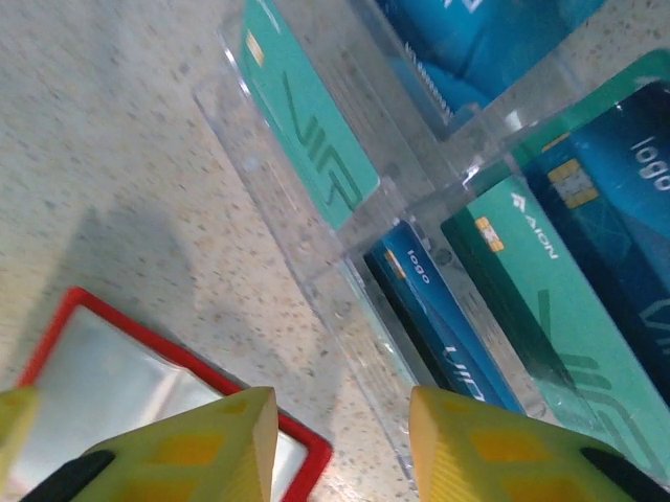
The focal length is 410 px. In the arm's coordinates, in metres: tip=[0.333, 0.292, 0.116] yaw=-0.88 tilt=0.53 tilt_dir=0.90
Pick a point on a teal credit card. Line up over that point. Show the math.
Teal credit card: at (336, 172)
Where the gripper would land: (368, 340)
Gap right in the image ≈ -0.006 m
Gap up in the image ≈ 0.068 m
Image right, in the arm's axes = (cos(yaw), sin(yaw)) = (cos(-0.88), sin(-0.88)) = (0.637, -0.771)
Image up, in the arm's axes = (-sin(yaw), cos(yaw)) = (0.771, 0.637)
Move = gap right × image right + gap up × image up = -0.006 × (0.637, -0.771) + 0.068 × (0.771, 0.637) = (0.049, 0.048) m
Goal = tip + move = (0.333, 0.292) + (0.049, 0.048) = (0.382, 0.340) m
Distance to move = √(0.049² + 0.048²) = 0.069 m
Lined up before the move (within 0.02 m)? 0.069 ≥ 0.02, so no
